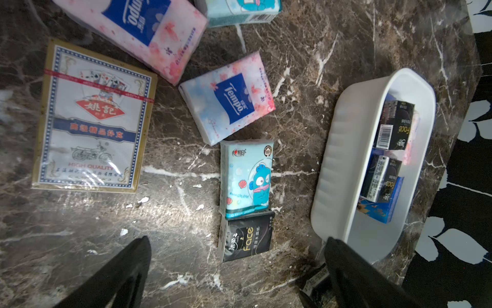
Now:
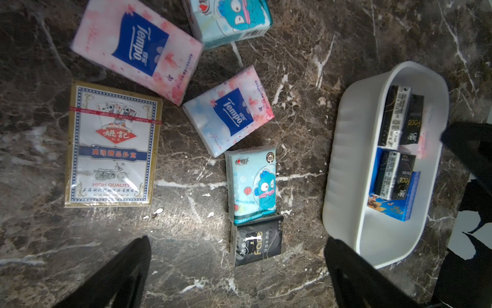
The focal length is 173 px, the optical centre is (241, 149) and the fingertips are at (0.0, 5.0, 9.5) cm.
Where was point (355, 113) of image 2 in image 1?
[351, 114]
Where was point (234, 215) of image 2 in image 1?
[226, 209]
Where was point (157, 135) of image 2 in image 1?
[149, 115]
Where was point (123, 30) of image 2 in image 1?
out of view
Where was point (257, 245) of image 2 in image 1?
[246, 241]
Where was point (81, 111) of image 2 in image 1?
[59, 76]
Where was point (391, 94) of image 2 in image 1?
[387, 99]
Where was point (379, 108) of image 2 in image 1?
[377, 111]
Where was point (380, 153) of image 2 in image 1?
[371, 156]
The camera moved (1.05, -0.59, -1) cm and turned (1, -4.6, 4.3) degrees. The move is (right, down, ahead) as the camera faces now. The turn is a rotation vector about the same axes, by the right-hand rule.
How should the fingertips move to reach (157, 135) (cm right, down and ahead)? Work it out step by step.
Match in image 1: (149, 115)
Lens distortion: small
Without the rotation = (149, 115) rotated by (-1, 4.6, -4.3) degrees = (164, 126)
Parallax in y = 126 - 135 = -9 px, too small to triangulate
Depth by eye: about 14.6 cm
Right of the camera = (x - centre x) * depth / focal length = (157 - 241) * 14.6 / 173 = -7.1 cm
Down from the camera = (y - centre y) * depth / focal length = (135 - 149) * 14.6 / 173 = -1.2 cm
From the fingertips = (right, down, depth) - fingertips = (-7.1, -1.2, 14.6) - (0.0, 5.0, 9.5) = (-7.1, -6.2, 5.1) cm
Between the fingers? no
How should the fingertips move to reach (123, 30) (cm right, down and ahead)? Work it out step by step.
Match in image 1: out of view, so can't triangulate
Depth by eye: about 11.9 cm
Right of the camera: about -8.2 cm
Down from the camera: about -7.7 cm
From the fingertips = (right, down, depth) - fingertips = (-8.2, -7.7, 11.9) - (0.0, 5.0, 9.5) = (-8.2, -12.7, 2.4) cm
Between the fingers? no
